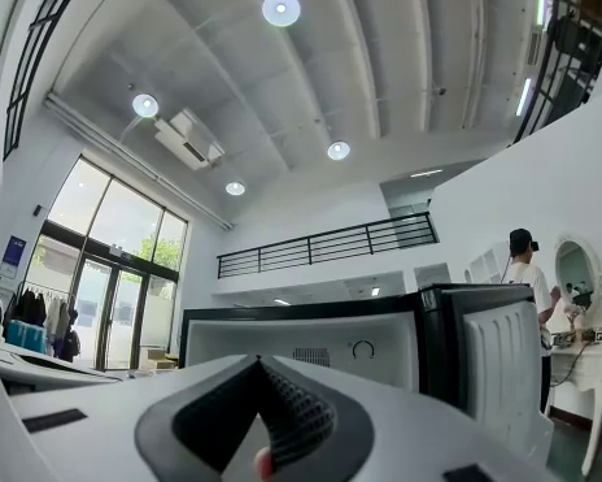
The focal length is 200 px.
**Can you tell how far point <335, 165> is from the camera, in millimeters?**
5467mm.

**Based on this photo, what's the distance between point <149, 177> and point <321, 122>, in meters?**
4.152m.

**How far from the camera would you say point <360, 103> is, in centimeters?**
422.0cm.

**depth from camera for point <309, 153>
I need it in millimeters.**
5251mm.

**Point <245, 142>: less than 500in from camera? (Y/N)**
Y.

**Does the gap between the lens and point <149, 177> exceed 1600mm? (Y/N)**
Y.

